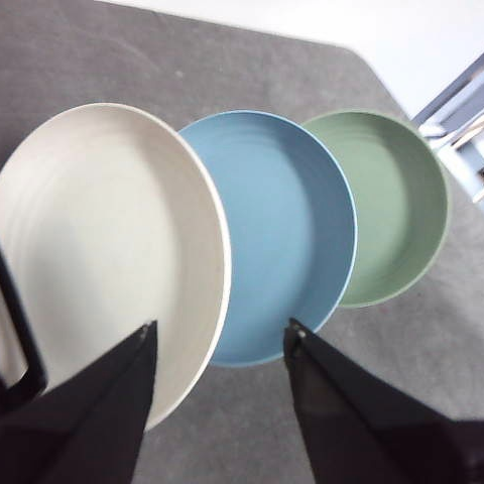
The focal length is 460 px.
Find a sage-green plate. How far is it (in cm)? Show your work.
Pixel: (388, 163)
Edges: (366, 112), (403, 291)
Span in the image = √((403 − 366)² + (291 − 112)²) = 183 px
Actual span ≈ 18.7 cm
Distance from the camera = focal length × actual span ÷ span in the image = 460 × 18.7 ÷ 183 = 47.0 cm
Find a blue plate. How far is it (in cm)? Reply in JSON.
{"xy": [285, 194], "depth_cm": 37.4}
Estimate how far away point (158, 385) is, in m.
0.248
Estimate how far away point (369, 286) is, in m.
0.459
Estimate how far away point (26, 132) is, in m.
0.453
